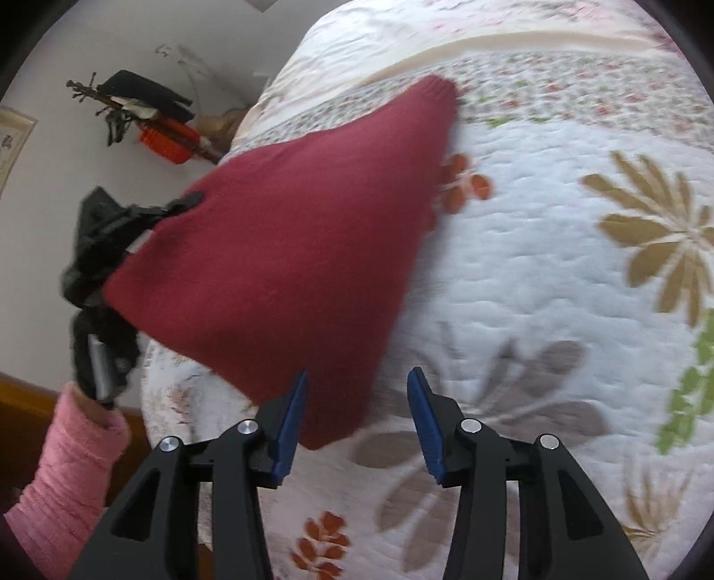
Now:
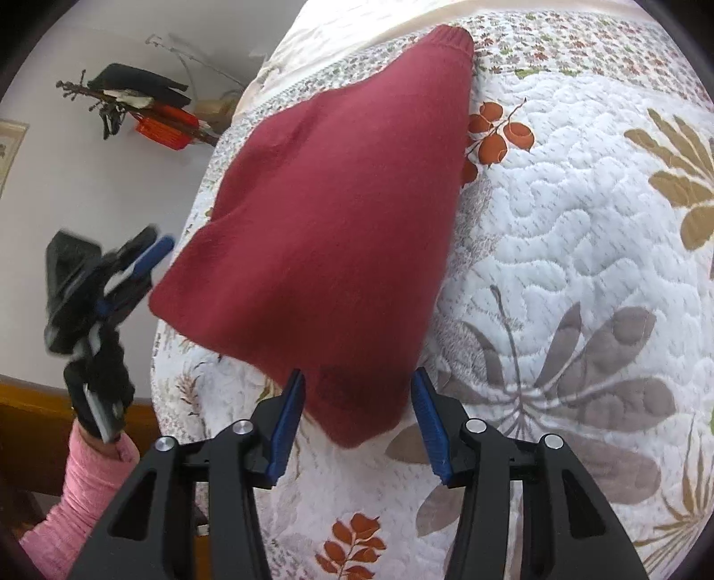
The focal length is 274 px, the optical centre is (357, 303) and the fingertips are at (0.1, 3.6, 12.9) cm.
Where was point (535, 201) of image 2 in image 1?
[485, 249]
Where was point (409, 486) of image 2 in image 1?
[370, 488]
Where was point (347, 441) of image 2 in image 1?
[315, 446]
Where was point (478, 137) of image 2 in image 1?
[443, 188]
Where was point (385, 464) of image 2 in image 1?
[349, 467]
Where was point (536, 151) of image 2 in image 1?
[493, 201]
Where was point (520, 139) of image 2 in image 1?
[481, 191]
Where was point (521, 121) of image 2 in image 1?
[484, 172]
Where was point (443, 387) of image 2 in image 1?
[396, 404]
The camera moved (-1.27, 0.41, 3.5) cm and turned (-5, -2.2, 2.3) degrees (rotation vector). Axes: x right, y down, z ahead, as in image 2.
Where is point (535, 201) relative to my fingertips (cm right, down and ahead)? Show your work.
Match in image 1: (485, 249)
Lens distortion: too large to triangulate
Depth ≈ 12.5 cm
Right of the camera ≈ 10.2 cm
Down from the camera ≈ -5.8 cm
From the fingertips = (right, down, depth) − fingertips = (10.2, -5.8, 12.5) − (0.1, 3.6, 12.9) = (10.1, -9.4, -0.4) cm
Between the fingers? no
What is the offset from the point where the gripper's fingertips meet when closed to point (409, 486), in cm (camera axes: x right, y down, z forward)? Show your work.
Match in image 1: (370, 488)
Lens distortion: noticeable, but triangulation still works here
Without the rotation = (370, 488) rotated by (5, 2.2, -2.3) degrees = (386, 455)
Shift in y = 455 − 486 = -31 px
Pixels from centre = 455 − 303 = 152 px
Depth = (focal length × move down − pixels from centre × move ahead) ÷ shift = (274 × 0.41 − 152 × 3.5) ÷ (-31) = (112.34 − 532) ÷ (-31) = -419.66 ÷ (-31) = 13.5 cm
Right of the camera ≈ 3.1 cm
Down from the camera ≈ 10.9 cm
From the fingertips = (right, down, depth) − fingertips = (3.1, 10.9, 13.5) − (0.1, 3.6, 12.9) = (3.0, 7.3, 0.6) cm
Between the fingers? no
